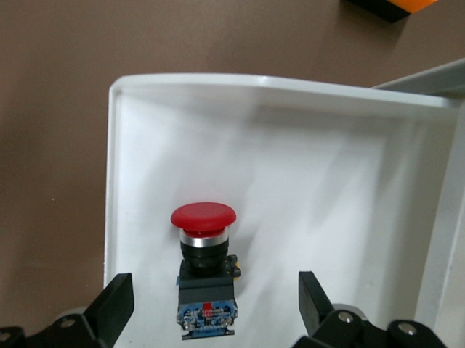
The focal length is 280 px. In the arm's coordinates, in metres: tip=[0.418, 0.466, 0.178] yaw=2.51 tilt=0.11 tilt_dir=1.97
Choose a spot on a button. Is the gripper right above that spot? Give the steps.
Button: at (204, 264)
Spot straight below the gripper: (215, 276)
Error right in the picture ≈ -0.006 m
Error up in the picture ≈ 0.005 m
Picture right, in the arm's axes = (cos(yaw), sin(yaw)) = (cos(2.51), sin(2.51)) = (-0.807, 0.590)
Picture up, in the arm's axes = (-sin(yaw), cos(yaw)) = (-0.590, -0.807)
Move = error right · picture right + error up · picture up = -0.006 · (-0.807, 0.590) + 0.005 · (-0.590, -0.807) = (0.002, -0.008) m
New position = tip + move = (0.418, 0.466) + (0.002, -0.008) = (0.420, 0.458) m
Length of the move = √(0.002² + (-0.008)²) = 0.008 m
Lined up (within 0.02 m)? 0.008 < 0.02, so yes
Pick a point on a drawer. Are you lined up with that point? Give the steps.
Drawer: at (328, 203)
Spot straight below the gripper: (215, 276)
Error right in the picture ≈ 0.081 m
Error up in the picture ≈ 0.033 m
Picture right, in the arm's axes = (cos(yaw), sin(yaw)) = (cos(2.51), sin(2.51)) = (-0.807, 0.590)
Picture up, in the arm's axes = (-sin(yaw), cos(yaw)) = (-0.590, -0.807)
Move = error right · picture right + error up · picture up = 0.081 · (-0.807, 0.590) + 0.033 · (-0.590, -0.807) = (-0.085, 0.021) m
New position = tip + move = (0.418, 0.466) + (-0.085, 0.021) = (0.333, 0.487) m
Length of the move = √((-0.085)² + 0.021²) = 0.088 m
Lined up (within 0.02 m)? 0.088 ≥ 0.02, so no
